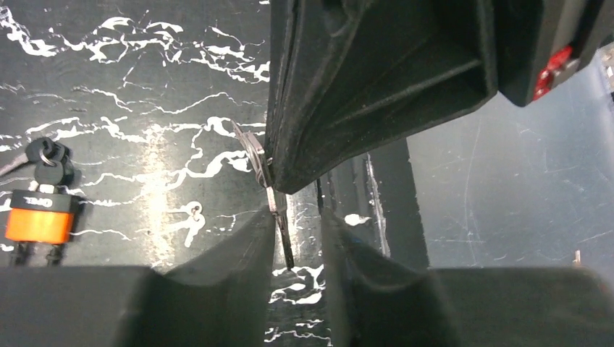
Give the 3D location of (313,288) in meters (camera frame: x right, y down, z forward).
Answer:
(0.013, 0.116, 0.325)

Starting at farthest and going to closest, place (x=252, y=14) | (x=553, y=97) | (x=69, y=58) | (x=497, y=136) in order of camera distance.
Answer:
(x=553, y=97)
(x=497, y=136)
(x=252, y=14)
(x=69, y=58)

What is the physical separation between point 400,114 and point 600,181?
0.538 metres

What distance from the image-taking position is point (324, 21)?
0.206 feet

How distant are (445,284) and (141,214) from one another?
0.315 m

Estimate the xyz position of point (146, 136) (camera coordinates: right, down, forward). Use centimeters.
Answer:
(-15.5, -4.0, 31.2)

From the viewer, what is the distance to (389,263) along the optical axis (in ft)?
0.271

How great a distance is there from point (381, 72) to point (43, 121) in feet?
1.106

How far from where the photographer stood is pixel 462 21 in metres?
0.072

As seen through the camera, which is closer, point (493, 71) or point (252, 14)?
point (493, 71)

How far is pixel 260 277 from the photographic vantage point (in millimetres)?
93

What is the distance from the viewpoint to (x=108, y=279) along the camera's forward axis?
0.107 feet

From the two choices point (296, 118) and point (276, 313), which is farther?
point (276, 313)

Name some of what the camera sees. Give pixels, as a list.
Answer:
- key blade (284, 234)

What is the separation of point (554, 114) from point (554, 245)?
7.60 inches

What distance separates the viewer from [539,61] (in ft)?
0.233

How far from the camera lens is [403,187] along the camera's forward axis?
0.373 m

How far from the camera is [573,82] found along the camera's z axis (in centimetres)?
48.2
